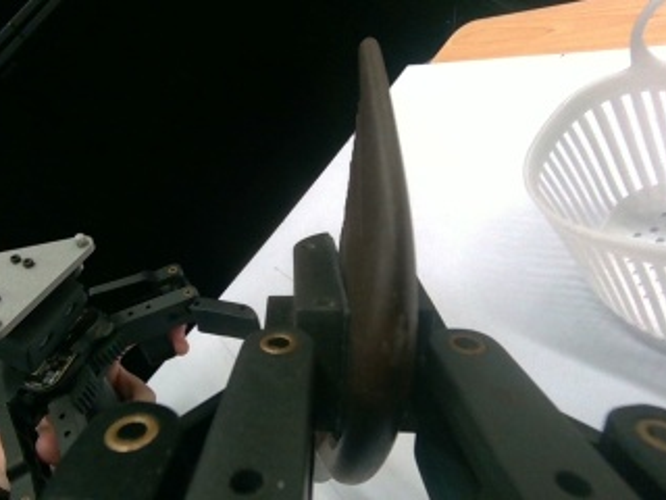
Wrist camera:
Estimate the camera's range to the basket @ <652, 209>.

about 27.3cm

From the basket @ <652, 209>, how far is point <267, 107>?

about 107.7cm

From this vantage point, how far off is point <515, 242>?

about 32.3cm

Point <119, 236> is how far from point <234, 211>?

about 30.9cm

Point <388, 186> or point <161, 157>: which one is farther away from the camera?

point <161, 157>

